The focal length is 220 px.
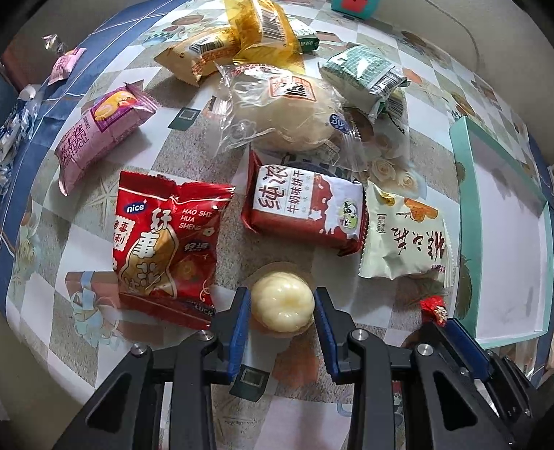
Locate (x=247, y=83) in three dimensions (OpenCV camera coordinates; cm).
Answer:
(-1.9, -9.3, 12.4)

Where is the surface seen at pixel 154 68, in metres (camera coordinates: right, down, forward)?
(-0.139, -0.180, 0.177)

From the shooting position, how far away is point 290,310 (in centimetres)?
9.8

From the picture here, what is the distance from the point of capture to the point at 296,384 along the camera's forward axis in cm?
11.8

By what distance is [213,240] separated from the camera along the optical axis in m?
0.116

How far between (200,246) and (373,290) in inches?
4.53

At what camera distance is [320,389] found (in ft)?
0.387

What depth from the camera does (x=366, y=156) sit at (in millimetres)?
164

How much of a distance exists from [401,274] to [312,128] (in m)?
0.109

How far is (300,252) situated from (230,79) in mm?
127

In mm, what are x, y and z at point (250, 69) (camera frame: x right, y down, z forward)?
(-18, -107, 126)

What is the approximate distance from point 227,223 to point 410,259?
124 millimetres

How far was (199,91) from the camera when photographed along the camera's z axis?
169 millimetres

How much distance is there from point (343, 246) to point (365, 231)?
1.8 cm

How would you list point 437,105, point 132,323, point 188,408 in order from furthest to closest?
point 437,105 → point 132,323 → point 188,408

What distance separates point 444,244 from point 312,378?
0.134 meters

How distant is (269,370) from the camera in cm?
12.0

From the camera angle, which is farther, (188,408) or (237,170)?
(237,170)

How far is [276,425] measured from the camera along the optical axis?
0.107 metres

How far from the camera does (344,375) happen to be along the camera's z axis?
2.39 inches

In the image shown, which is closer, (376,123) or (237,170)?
(237,170)

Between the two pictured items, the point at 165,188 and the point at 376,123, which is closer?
the point at 165,188

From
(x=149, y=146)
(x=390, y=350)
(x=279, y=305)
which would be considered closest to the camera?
(x=390, y=350)
